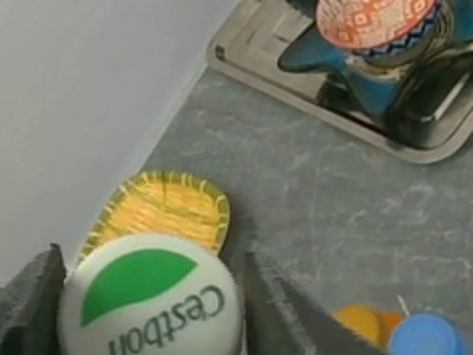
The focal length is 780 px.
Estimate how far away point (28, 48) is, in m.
0.825
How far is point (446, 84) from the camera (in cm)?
68.7
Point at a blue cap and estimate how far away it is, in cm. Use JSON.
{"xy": [424, 344], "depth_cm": 35.5}
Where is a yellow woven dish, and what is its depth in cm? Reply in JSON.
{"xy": [180, 204], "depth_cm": 78.2}
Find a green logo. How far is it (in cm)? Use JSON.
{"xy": [136, 278], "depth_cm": 13.3}
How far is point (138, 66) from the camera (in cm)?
92.1
